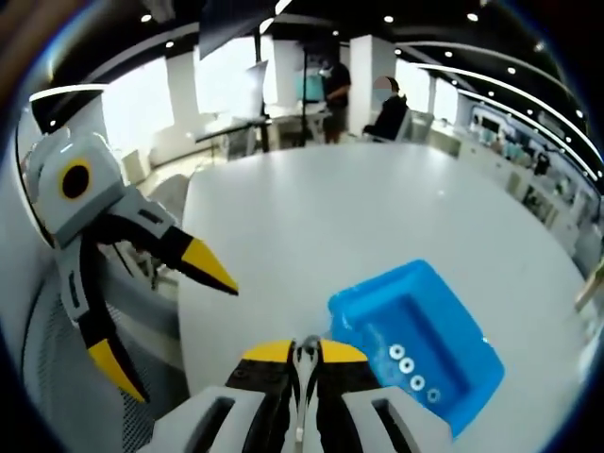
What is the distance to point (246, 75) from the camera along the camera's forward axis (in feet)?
1.846

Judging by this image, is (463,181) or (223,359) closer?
(223,359)

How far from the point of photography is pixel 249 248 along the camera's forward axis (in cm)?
28.8

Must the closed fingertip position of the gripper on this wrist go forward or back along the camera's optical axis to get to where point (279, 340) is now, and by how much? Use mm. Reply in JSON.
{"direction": "forward", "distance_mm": 61}

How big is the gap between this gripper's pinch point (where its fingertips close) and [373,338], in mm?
96

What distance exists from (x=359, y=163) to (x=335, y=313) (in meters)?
0.507

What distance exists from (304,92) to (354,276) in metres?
1.701

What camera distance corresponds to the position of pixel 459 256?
0.267 meters

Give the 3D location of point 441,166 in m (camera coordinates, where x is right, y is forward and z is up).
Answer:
(0.538, 0.613, 0.294)

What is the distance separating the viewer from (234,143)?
5.999ft

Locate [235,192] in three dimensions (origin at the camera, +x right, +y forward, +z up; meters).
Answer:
(-0.154, 0.421, 0.110)

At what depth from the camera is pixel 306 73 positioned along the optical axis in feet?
4.175

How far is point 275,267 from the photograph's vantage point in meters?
0.260

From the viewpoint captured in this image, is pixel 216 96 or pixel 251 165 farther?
pixel 216 96

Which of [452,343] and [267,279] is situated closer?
[452,343]

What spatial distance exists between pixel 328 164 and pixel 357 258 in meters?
0.359

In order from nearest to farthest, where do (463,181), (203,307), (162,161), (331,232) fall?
(203,307), (331,232), (463,181), (162,161)

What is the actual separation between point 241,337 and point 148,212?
151 mm

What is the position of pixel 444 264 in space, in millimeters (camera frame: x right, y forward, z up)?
(219, 256, -37)

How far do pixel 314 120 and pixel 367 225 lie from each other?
203.1cm

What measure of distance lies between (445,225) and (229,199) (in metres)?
0.452

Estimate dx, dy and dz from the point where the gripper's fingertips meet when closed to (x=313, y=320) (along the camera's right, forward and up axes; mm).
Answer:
(6, 79, -24)

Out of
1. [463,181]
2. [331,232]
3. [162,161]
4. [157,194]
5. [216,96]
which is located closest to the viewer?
[331,232]

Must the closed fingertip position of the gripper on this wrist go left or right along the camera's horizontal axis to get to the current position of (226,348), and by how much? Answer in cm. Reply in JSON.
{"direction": "left", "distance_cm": 8.4}

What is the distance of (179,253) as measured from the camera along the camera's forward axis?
0.392 feet

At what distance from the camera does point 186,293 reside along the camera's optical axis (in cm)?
22.5

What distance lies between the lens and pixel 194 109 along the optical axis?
2524mm
